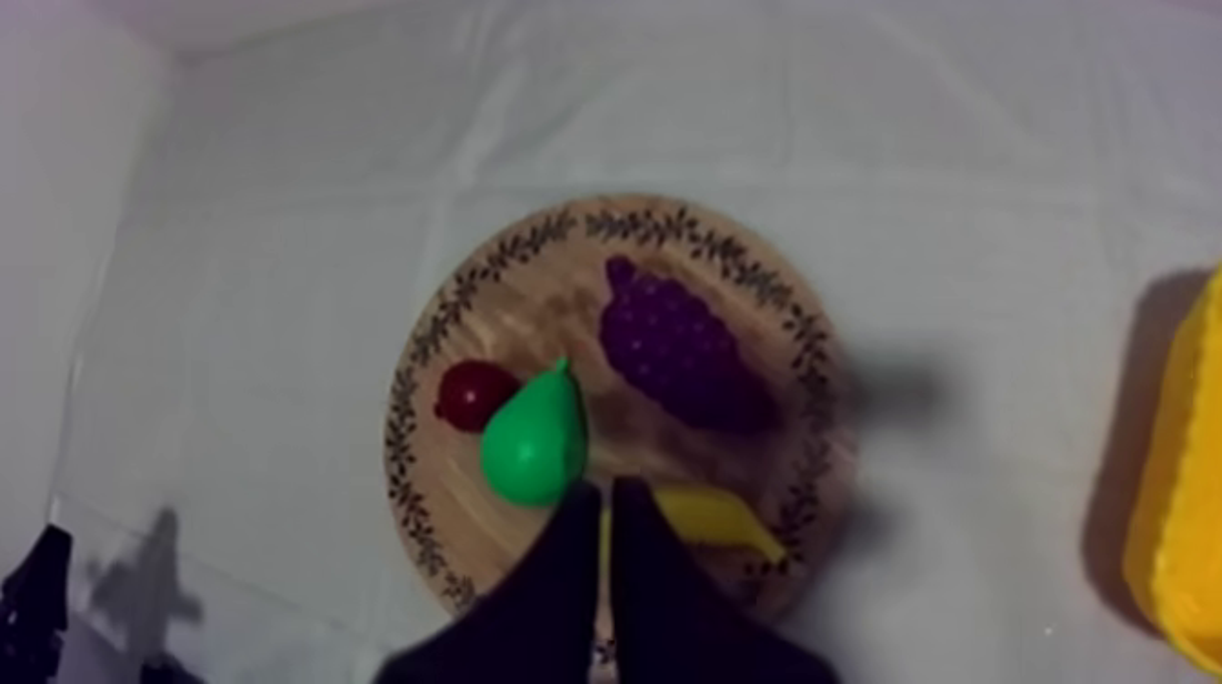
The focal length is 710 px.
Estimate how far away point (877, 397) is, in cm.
38.5
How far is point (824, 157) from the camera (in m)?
0.427
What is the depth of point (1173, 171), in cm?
35.4
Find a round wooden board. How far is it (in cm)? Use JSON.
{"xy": [515, 308], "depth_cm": 46.2}
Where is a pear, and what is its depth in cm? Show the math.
Pixel: (531, 444)
Edge pixels: (493, 490), (581, 402)
Size in pixels = sqrt((581 - 493)**2 + (490 - 402)**2) = 124 px
Physical size ~ 7.2 cm
Depth = focal length * physical size / size in pixels = 710 * 7.2 / 124 = 41.2 cm
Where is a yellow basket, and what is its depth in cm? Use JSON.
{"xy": [1173, 550], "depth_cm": 23.3}
